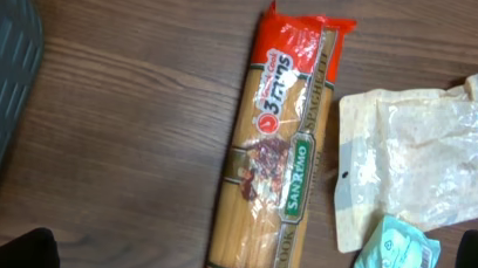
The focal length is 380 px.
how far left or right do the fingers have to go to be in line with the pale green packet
Looks like 5.3 in to the right.

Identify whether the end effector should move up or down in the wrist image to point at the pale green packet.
Down, in the camera frame.

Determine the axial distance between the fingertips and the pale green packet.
7.4 in in the pointing direction.

